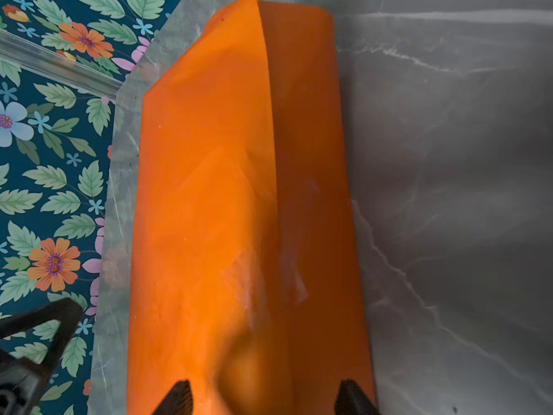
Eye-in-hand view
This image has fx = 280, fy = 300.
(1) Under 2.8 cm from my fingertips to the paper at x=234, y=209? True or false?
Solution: False.
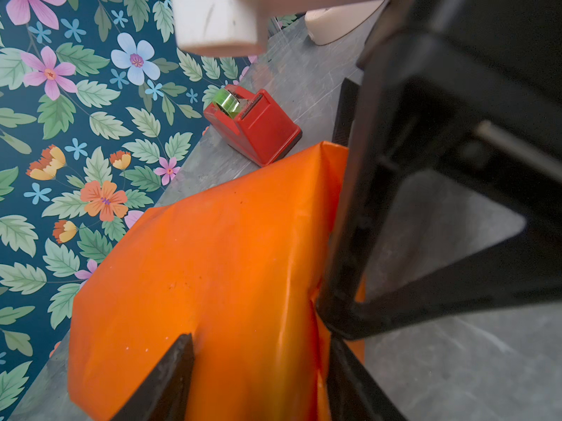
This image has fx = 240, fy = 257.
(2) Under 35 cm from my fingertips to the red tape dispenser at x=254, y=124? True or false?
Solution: True.
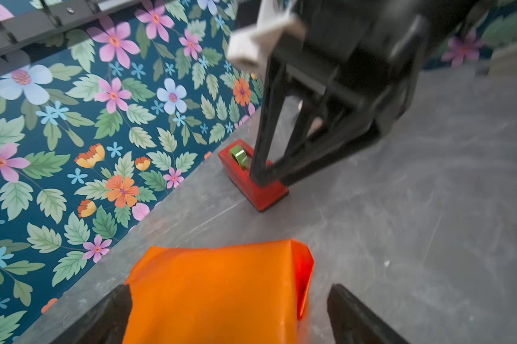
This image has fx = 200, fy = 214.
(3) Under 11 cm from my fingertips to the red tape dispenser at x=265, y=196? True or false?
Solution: False.
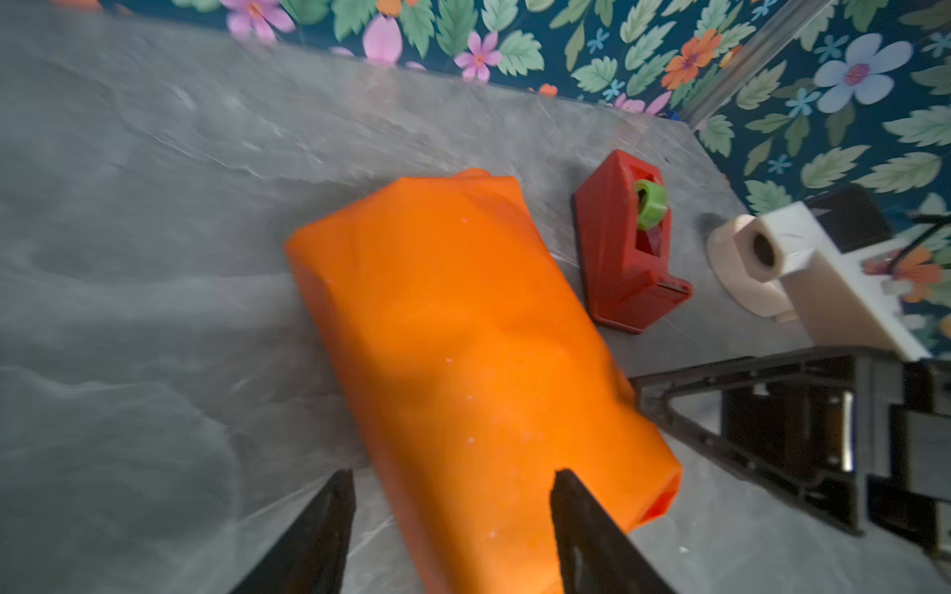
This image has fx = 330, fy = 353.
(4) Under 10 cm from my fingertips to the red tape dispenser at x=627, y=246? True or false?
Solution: False.
